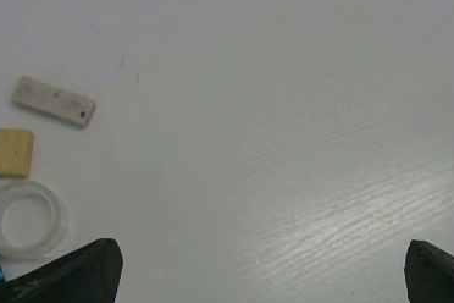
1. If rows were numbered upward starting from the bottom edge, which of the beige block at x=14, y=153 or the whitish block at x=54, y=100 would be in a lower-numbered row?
The beige block
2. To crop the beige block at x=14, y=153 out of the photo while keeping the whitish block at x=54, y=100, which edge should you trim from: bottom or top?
Bottom
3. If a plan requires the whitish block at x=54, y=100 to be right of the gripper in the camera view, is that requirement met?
No
